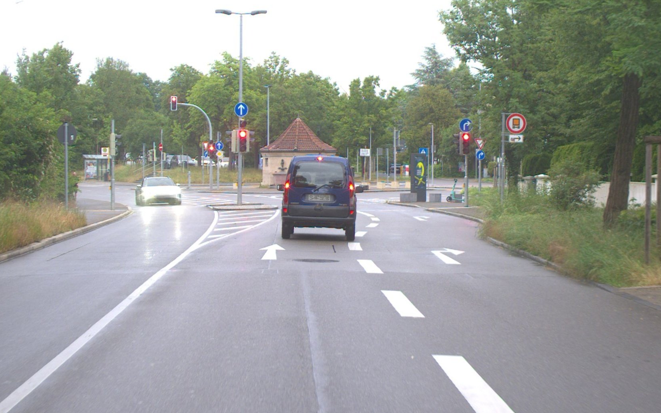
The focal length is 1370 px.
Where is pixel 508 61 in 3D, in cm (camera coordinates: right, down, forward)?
(673, -547, 5203)

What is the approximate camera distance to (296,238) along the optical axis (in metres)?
28.5

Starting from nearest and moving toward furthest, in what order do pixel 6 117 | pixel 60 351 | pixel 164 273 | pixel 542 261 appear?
pixel 60 351, pixel 164 273, pixel 542 261, pixel 6 117

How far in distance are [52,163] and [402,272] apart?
3493 cm

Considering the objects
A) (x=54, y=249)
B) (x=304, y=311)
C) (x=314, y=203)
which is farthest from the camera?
(x=314, y=203)

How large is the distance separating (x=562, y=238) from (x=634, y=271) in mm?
4232

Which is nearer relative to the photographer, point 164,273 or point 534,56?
point 164,273

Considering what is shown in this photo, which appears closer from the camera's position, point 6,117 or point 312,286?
point 312,286

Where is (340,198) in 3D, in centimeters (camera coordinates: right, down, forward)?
(22, -16, 2887)

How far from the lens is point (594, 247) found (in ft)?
66.6

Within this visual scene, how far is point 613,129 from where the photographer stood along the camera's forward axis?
39.3m

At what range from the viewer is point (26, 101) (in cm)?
5158

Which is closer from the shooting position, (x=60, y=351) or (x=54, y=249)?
(x=60, y=351)

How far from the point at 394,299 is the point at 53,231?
570 inches

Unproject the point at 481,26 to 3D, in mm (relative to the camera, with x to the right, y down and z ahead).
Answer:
(5740, -6791, 52084)

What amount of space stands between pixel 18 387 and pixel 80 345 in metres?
2.13

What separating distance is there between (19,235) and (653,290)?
12052 mm

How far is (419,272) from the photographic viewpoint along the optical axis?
20.0 meters

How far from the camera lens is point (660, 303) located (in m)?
16.5

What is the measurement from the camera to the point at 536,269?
21511mm

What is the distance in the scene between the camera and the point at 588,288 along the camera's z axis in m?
18.4

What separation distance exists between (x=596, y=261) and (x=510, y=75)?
1291 inches

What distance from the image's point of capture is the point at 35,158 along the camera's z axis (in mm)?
52986
